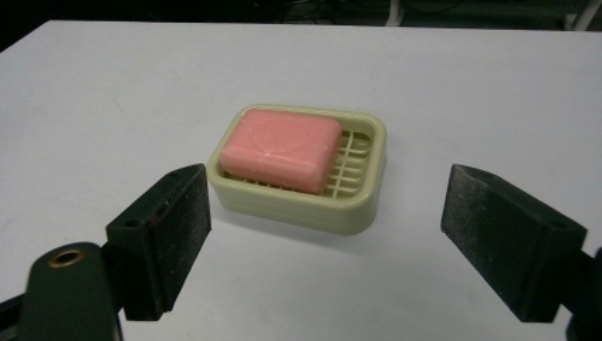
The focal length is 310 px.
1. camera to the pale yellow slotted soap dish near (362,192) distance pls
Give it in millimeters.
Approximately 191 mm
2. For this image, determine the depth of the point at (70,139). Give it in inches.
Approximately 13 in
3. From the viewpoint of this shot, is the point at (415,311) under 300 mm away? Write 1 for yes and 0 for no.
1
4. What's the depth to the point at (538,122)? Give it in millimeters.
Approximately 239 mm
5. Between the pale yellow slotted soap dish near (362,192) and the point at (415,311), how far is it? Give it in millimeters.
Approximately 74 mm
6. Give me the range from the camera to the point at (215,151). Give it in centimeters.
Approximately 23 cm
